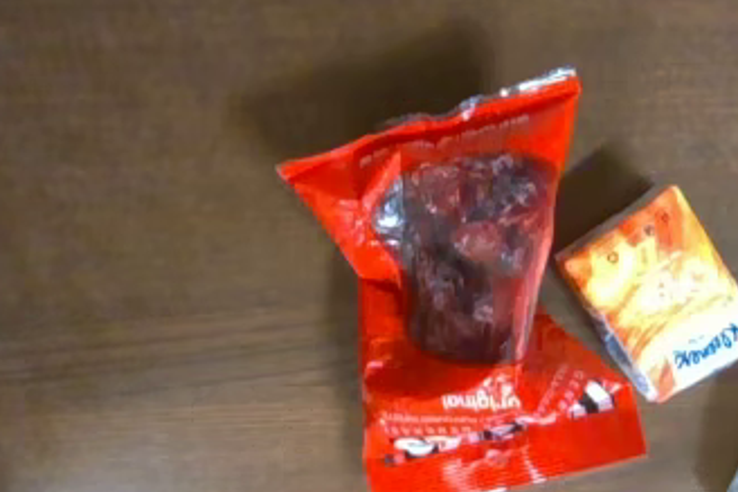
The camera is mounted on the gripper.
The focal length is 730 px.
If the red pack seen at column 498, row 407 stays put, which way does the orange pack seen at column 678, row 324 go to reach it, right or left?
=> left
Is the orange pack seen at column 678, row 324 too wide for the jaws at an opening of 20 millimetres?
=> yep
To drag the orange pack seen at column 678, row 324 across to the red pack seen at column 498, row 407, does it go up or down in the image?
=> down
